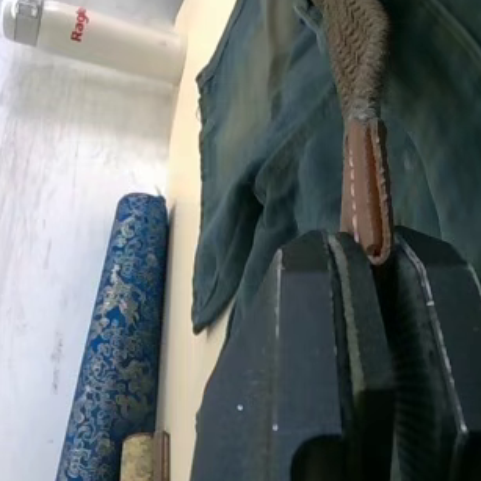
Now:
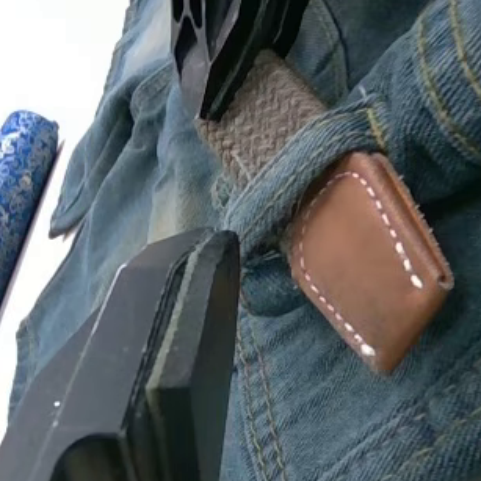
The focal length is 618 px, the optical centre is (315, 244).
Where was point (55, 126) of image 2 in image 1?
[162, 200]
